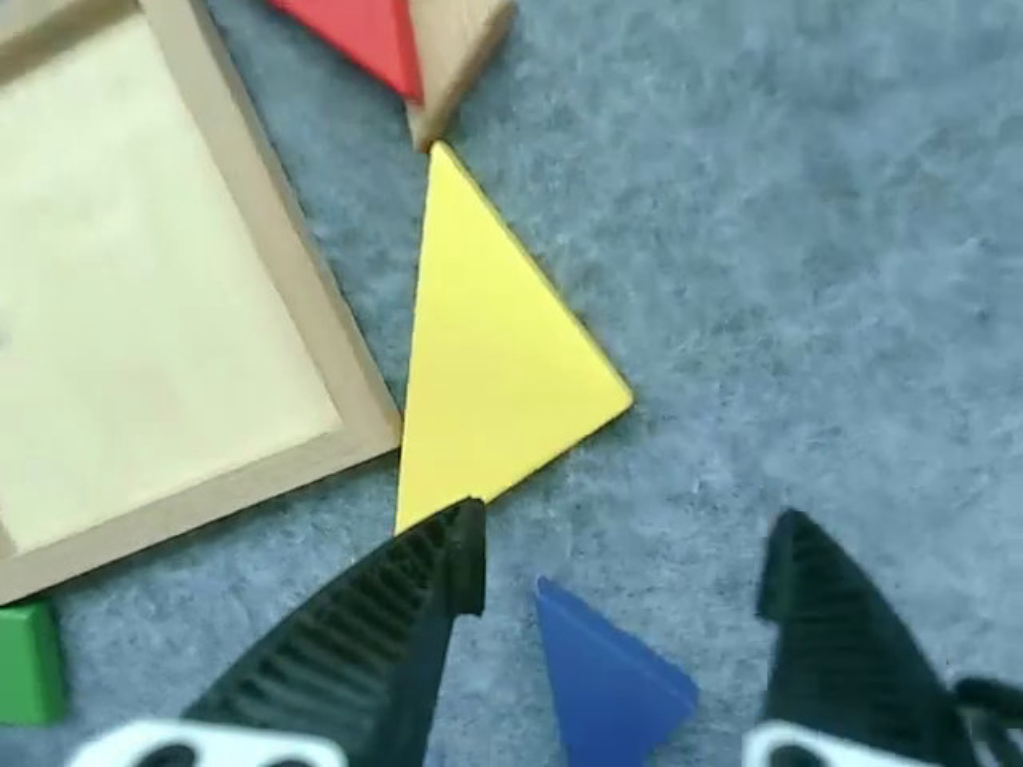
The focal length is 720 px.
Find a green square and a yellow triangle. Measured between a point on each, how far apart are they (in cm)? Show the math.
Green square: at (29, 654), depth ≈ 18.7 cm
Yellow triangle: at (513, 382), depth ≈ 15.5 cm
Gap across the image ≈ 14.5 cm
Depth gap = 18.7 - 15.5 = 3.2 cm
Total distance = sqrt(gap across the image^2 + depth gap^2) = sqrt(14.5^2 + 3.2^2) = 14.8 cm
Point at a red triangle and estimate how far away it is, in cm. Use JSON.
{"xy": [371, 31], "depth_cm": 13.7}
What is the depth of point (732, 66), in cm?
14.3
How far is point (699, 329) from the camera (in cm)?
15.6
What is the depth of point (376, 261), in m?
0.16
